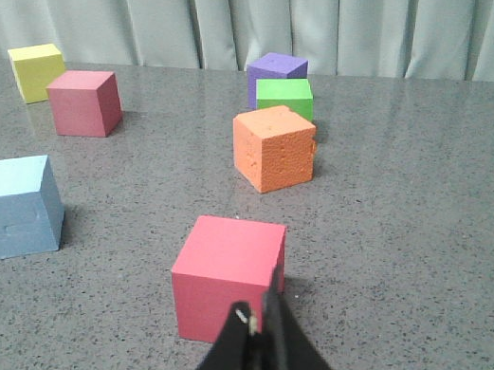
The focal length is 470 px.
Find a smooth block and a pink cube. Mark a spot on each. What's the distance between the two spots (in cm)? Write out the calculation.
Smooth block: pixel (9, 207), depth ~ 36.0 cm
Pink cube: pixel (84, 96), depth ~ 53.9 cm
Gap in the image plane ~ 12.8 cm
Depth gap = 53.9 - 36.0 = 17.9 cm
Total distance = sqrt(gap in the image plane**2 + depth gap**2) = sqrt(12.8**2 + 17.9**2) = 22.0 cm
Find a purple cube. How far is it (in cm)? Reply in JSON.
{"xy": [274, 64], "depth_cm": 60.2}
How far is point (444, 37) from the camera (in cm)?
69.4
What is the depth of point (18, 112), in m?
0.633
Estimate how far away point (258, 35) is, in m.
0.734
